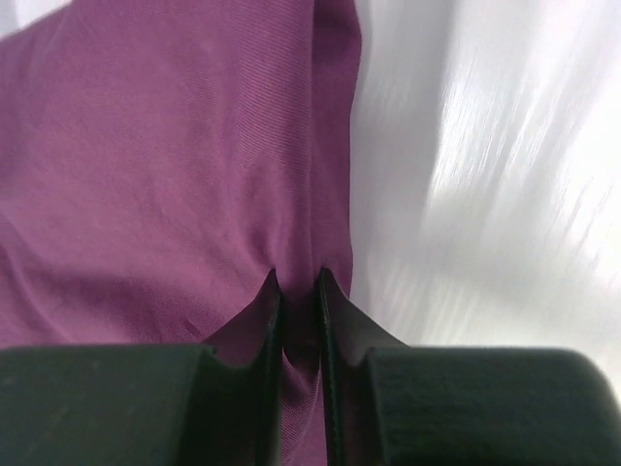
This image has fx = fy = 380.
Out of pixel (189, 49) and pixel (79, 274), which is closer in?
Pixel (189, 49).
Range to pixel (108, 159)? Answer in m.
0.186 m.
What's the depth of pixel (516, 101) in this frame? Answer in m.
0.117 m.
is the camera less than 0.07 m away from pixel (242, 131)
No.
If you stretched a string from pixel (516, 101) straight to pixel (79, 274), how long would it be? Answer in m.
0.230 m.
Quick one: depth of pixel (417, 82)? Answer in m.
0.131 m.
